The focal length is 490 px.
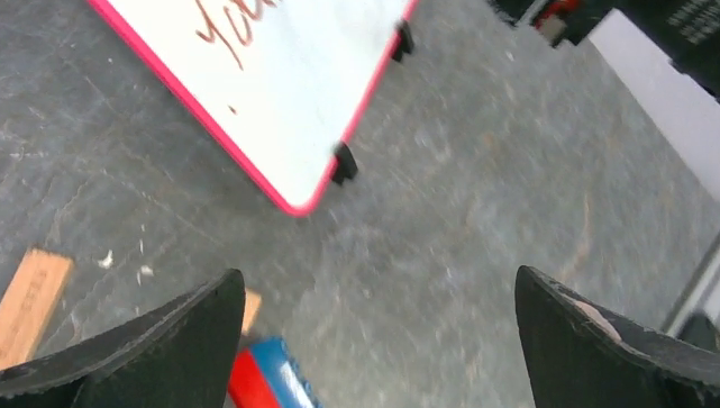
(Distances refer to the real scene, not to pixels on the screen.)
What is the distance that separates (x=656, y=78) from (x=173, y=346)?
2.238ft

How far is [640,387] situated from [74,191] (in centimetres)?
35.3

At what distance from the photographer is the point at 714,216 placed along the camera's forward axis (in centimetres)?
58.3

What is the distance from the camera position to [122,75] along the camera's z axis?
0.376 metres

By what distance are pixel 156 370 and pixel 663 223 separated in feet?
1.946

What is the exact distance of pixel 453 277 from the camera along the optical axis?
0.414 m

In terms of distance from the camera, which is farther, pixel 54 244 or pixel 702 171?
pixel 702 171

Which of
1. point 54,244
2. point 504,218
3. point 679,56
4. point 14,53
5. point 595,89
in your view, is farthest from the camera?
point 595,89

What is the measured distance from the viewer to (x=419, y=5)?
522 mm

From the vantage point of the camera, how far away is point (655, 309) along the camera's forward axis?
0.486 meters

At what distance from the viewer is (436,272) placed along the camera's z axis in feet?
1.345

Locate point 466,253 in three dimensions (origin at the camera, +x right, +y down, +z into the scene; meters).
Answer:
(0.096, 0.044, 0.428)

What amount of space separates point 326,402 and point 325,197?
15.7 centimetres

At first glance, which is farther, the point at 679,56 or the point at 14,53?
the point at 14,53

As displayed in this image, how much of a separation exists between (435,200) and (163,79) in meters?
0.253

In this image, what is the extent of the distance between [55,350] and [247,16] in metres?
0.234

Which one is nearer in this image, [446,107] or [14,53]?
[14,53]

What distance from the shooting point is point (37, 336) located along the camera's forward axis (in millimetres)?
288

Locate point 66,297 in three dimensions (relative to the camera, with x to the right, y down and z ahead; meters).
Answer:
(-0.183, 0.059, 0.310)

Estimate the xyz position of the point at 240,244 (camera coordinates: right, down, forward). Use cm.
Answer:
(-8.7, 3.0, 36.0)

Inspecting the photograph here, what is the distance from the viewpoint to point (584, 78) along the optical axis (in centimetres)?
58.4

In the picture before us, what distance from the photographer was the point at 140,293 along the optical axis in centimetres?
32.5

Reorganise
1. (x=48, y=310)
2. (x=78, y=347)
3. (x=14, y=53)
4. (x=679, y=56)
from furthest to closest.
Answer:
(x=14, y=53) → (x=48, y=310) → (x=679, y=56) → (x=78, y=347)
